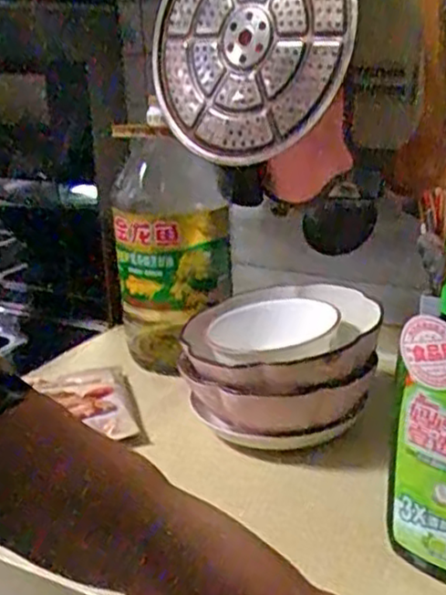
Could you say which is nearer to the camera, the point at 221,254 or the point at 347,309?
the point at 347,309

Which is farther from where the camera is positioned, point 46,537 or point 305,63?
point 305,63

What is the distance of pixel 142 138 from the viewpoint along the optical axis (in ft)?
2.839

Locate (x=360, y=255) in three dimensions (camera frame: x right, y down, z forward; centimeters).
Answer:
(17.4, -5.3, 89.5)

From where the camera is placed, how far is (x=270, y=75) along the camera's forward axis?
752mm

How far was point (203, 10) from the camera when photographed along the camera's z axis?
0.805 metres

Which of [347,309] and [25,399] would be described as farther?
[347,309]

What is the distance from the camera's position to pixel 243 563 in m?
0.353

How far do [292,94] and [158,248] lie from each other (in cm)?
25.9

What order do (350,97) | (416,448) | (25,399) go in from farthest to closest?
(350,97)
(416,448)
(25,399)

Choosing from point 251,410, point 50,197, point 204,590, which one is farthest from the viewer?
point 50,197

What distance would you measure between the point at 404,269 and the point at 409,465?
35.8 cm

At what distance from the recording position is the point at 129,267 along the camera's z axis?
908mm

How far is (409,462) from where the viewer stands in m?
0.561

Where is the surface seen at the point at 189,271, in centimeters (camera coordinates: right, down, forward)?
(-4.2, -3.2, 89.7)

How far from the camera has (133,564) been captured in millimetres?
374

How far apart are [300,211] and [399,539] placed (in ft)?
1.476

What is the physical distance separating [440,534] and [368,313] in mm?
284

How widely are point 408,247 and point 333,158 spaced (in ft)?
0.456

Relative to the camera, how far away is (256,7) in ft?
2.469

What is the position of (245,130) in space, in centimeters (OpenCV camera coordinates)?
(2.4, -17.7, 76.1)

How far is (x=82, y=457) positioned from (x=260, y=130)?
462mm

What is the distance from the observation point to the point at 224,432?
766 millimetres
